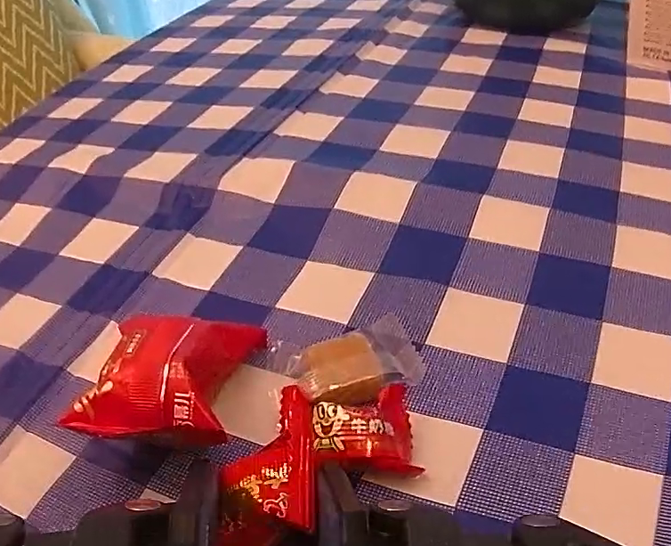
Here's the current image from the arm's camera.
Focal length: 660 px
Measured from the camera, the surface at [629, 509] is 16.1 centimeters away.
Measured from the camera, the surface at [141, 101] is 38.9 centimeters away.
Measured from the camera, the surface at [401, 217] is 26.8 centimeters away.
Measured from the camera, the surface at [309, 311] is 23.4 centimeters away.
